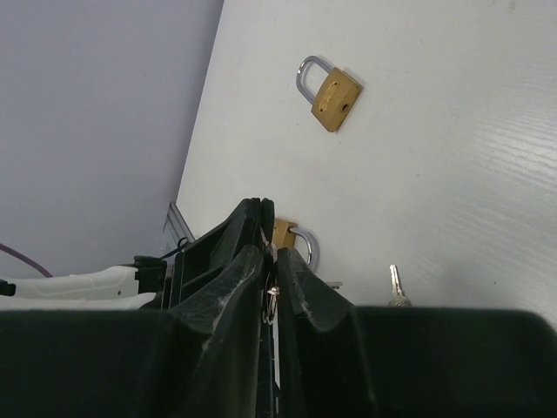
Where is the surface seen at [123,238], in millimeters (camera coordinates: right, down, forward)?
(-393, 81, 872)

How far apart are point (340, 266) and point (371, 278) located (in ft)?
0.14

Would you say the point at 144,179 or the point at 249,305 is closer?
the point at 249,305

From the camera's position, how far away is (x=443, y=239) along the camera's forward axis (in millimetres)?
262

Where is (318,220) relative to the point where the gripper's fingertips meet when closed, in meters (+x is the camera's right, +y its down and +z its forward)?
(0.050, -0.002, 0.238)

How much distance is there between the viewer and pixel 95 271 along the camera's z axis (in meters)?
0.88

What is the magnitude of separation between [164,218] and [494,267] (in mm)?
804

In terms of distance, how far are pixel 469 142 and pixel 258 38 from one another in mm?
418

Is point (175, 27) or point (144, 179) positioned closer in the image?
point (175, 27)

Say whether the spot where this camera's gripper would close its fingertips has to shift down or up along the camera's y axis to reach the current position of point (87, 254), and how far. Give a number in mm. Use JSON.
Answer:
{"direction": "down", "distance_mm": 102}

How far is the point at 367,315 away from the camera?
0.108 feet

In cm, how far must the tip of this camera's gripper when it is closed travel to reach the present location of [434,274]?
17.4

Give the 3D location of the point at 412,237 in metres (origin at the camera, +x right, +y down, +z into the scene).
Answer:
(0.114, 0.026, 0.284)

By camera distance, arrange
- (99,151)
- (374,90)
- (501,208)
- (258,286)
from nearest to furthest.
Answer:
(258,286)
(501,208)
(374,90)
(99,151)

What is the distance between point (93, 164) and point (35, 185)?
0.409 feet

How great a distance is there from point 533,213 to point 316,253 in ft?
0.70

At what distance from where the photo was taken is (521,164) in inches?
8.72

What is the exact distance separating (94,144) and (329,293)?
0.80 metres

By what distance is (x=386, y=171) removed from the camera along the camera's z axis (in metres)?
0.31

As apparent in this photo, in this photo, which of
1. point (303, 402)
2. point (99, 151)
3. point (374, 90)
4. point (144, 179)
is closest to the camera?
point (303, 402)

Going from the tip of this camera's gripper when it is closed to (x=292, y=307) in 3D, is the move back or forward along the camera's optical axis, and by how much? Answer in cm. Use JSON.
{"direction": "back", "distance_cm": 7.3}

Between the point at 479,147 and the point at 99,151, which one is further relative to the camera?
the point at 99,151

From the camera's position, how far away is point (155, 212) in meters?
0.88

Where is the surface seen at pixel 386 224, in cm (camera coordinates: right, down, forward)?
(9.9, 1.6, 30.7)

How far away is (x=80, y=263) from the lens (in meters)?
0.85

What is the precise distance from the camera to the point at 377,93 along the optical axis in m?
0.33

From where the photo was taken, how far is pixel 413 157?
29.1cm
